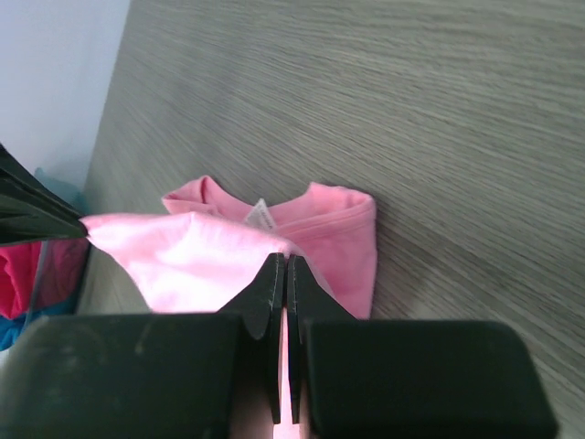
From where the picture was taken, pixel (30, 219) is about 27 cm away.
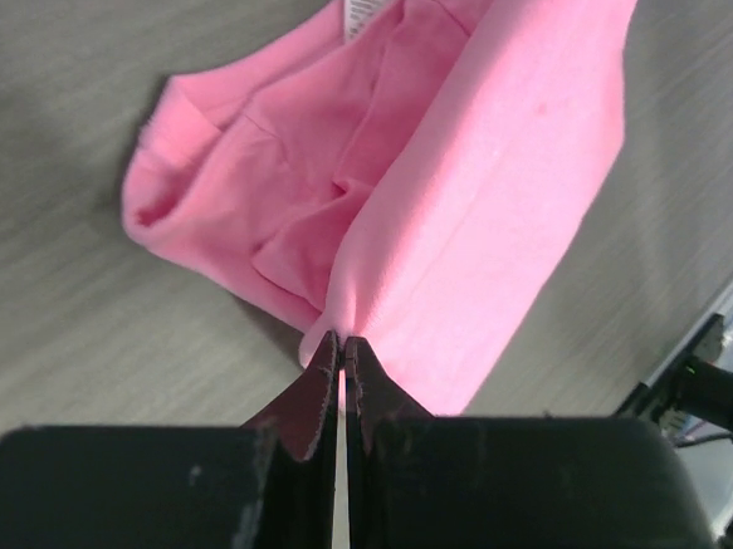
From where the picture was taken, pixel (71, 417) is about 20 cm away.
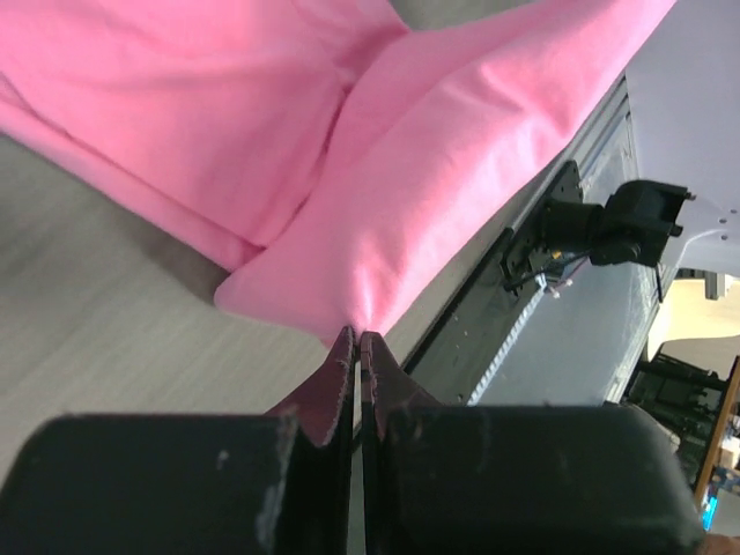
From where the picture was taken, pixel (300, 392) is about 9 cm away.
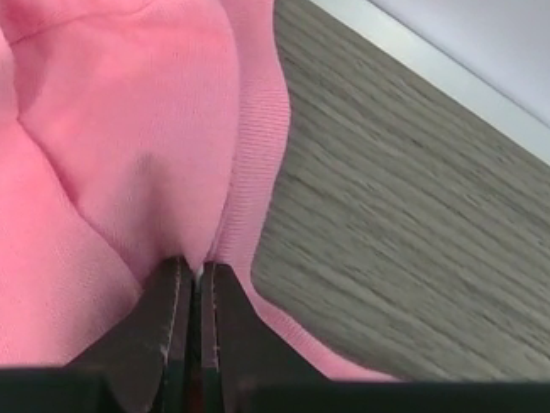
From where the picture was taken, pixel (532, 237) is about 19 cm away.
